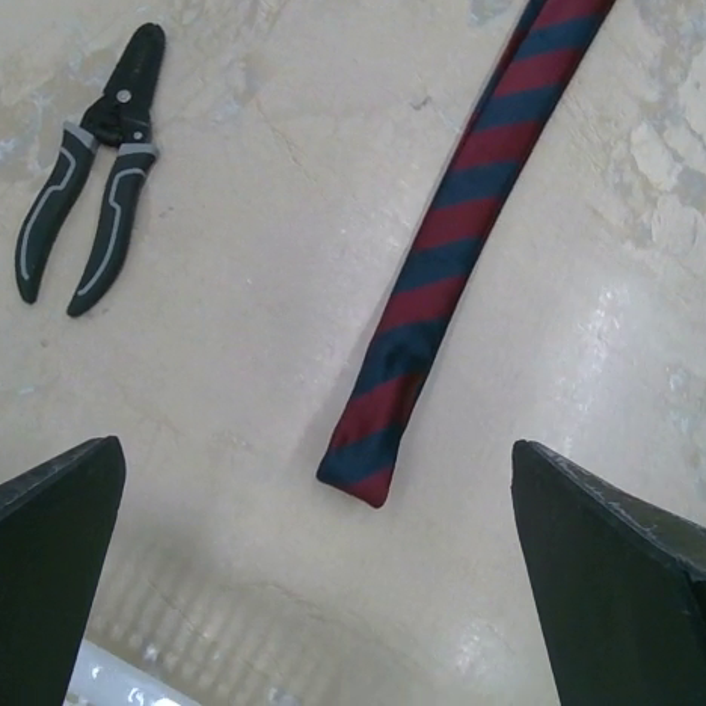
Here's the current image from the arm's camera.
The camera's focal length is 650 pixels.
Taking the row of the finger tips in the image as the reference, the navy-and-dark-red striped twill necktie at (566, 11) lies above it.
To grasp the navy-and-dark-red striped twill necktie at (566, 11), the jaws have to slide right.
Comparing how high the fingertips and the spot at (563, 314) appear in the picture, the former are lower.
